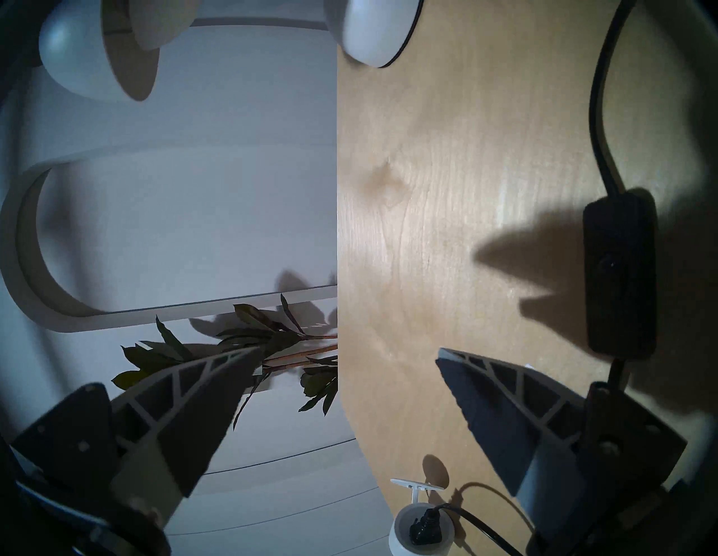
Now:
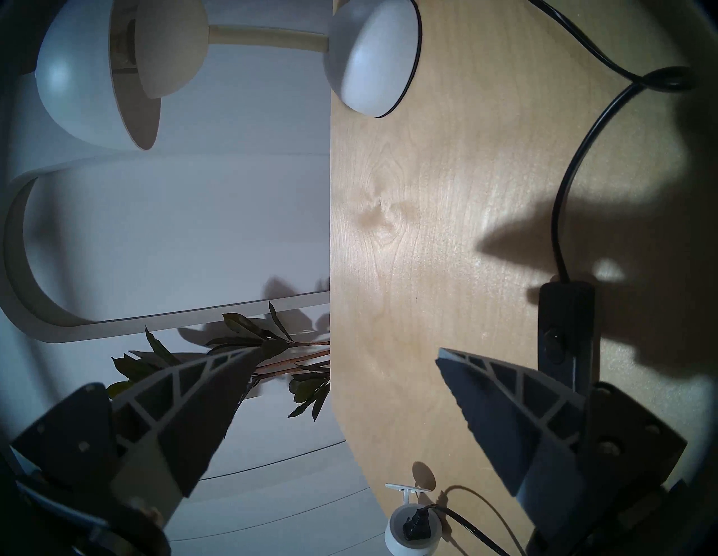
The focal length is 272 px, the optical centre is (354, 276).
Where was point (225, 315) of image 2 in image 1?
[236, 306]
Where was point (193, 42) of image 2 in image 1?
out of view
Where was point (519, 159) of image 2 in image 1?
[543, 71]
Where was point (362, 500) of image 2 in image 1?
[373, 499]
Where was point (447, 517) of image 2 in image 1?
[461, 519]
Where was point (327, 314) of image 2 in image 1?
[339, 307]
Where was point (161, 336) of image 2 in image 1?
[172, 326]
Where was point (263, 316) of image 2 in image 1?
[274, 308]
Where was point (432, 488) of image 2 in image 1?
[445, 485]
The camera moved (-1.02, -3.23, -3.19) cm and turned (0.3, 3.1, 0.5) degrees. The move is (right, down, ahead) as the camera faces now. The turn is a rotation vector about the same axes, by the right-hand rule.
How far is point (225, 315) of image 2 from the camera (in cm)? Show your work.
In image 1: (236, 306)
Lens distortion: small
Corrected for the turn = (236, 306) rotated by (-0.3, -3.1, -0.5) degrees = (218, 309)
Disparity in x = 218 − 225 = -7 px, too small to triangulate
Depth by eye ≈ 119.0 cm
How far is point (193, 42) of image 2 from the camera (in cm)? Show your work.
In image 1: out of view, so can't triangulate
Depth by eye ≈ 16.3 cm
